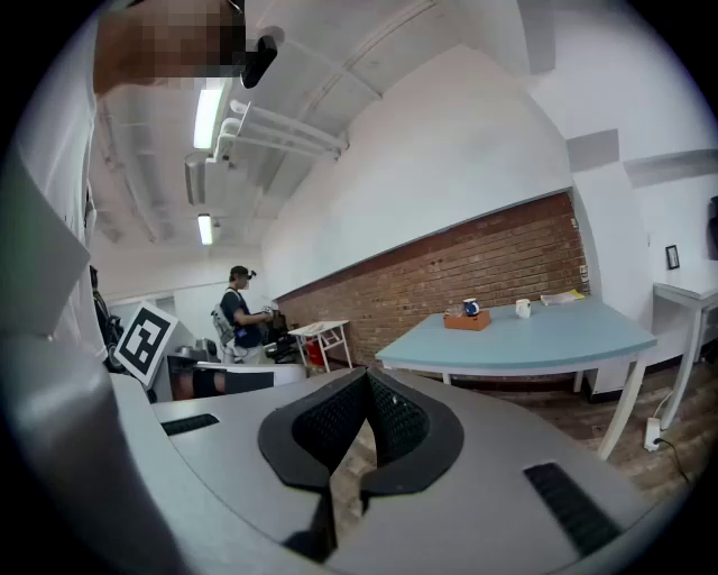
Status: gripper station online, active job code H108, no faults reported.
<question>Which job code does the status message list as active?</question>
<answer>H108</answer>
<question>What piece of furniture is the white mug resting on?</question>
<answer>The white mug is on the table with the light blue top.</answer>
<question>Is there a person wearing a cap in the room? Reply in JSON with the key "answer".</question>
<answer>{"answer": "yes"}</answer>
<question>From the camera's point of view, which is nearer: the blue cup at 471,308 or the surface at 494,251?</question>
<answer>blue cup at 471,308</answer>
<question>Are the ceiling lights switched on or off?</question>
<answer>The ceiling lights are switched on.</answer>
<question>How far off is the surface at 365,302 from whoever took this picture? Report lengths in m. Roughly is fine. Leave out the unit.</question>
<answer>2.0</answer>
